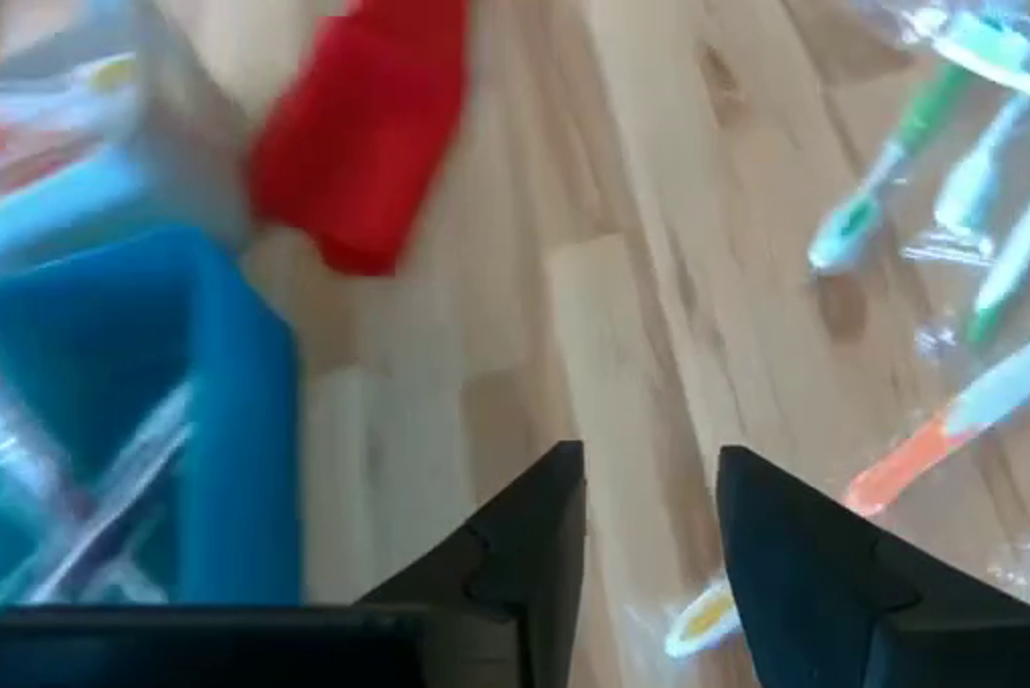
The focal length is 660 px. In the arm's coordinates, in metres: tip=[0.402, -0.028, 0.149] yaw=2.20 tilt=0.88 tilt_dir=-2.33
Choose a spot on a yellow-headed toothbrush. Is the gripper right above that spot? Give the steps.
Yellow-headed toothbrush: pixel (702, 613)
Where the gripper would land: (710, 613)
Error right in the image ≈ -0.003 m
Error up in the image ≈ 0.000 m
Image right, in the arm's axes = (cos(yaw), sin(yaw)) = (cos(2.20), sin(2.20)) = (-0.589, 0.808)
Image up, in the arm's axes = (-sin(yaw), cos(yaw)) = (-0.808, -0.589)
Move = error right · image right + error up · image up = -0.003 · (-0.589, 0.808) + 0.000 · (-0.808, -0.589) = (0.002, -0.002) m
Goal = tip + move = (0.402, -0.028) + (0.002, -0.002) = (0.404, -0.030) m
Distance to move = √(0.002² + (-0.002)²) = 0.003 m
Lined up (within 0.02 m)? 0.003 < 0.02, so yes
